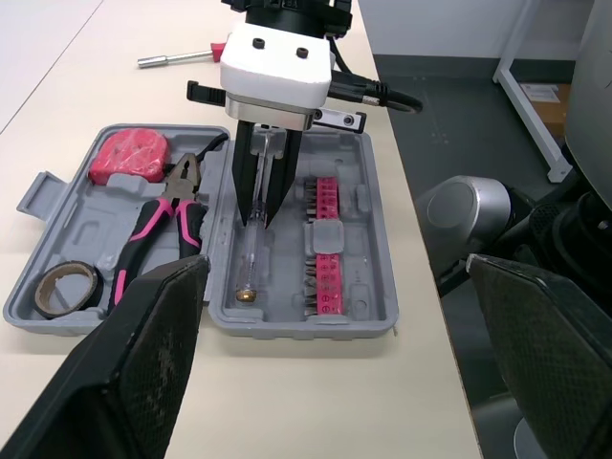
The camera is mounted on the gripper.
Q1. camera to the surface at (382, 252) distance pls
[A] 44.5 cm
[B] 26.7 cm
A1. [B] 26.7 cm

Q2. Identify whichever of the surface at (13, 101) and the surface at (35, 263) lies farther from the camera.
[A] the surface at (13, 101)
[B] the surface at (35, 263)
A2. [A] the surface at (13, 101)

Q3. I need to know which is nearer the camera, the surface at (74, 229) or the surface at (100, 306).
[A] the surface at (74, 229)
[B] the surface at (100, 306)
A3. [B] the surface at (100, 306)

